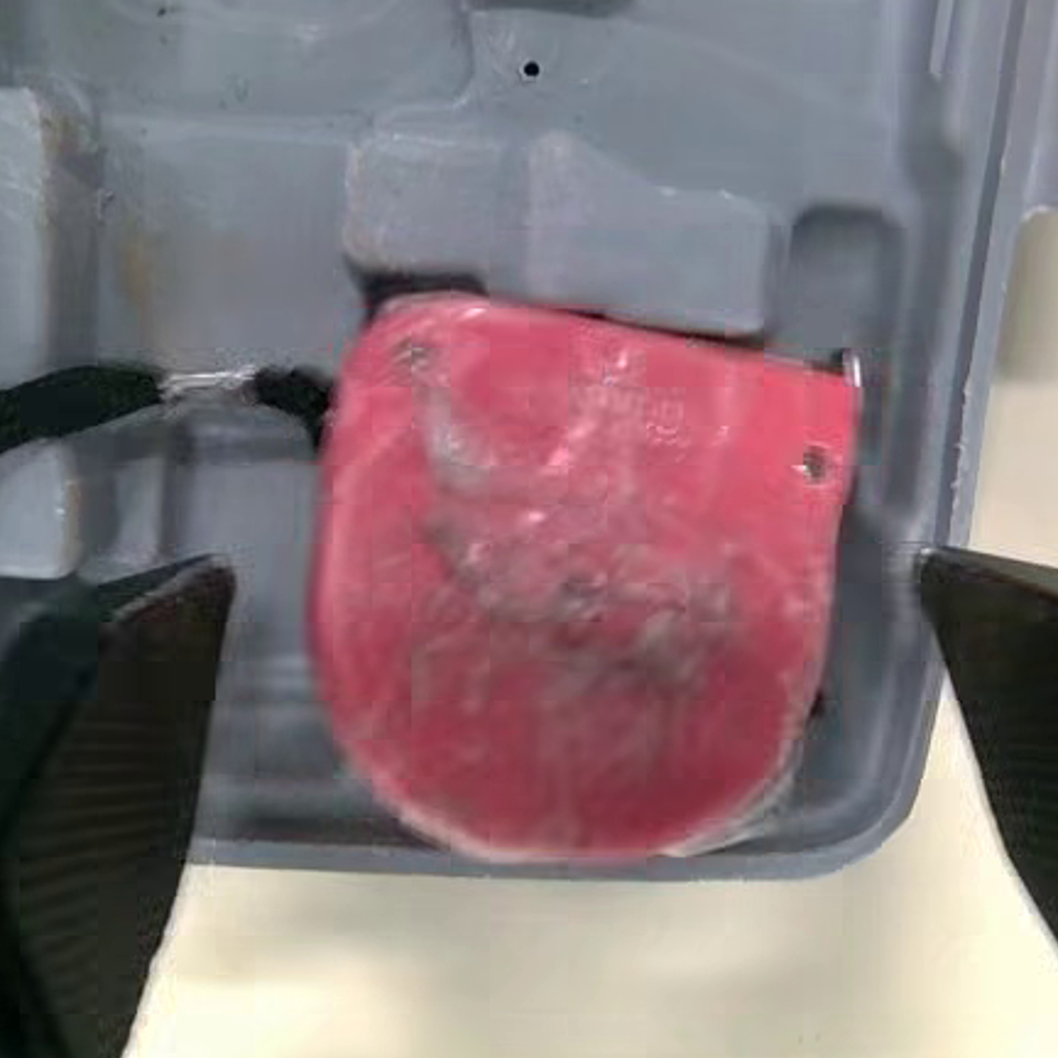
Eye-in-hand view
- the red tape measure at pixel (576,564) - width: 53 mm
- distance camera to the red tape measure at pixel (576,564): 96 mm
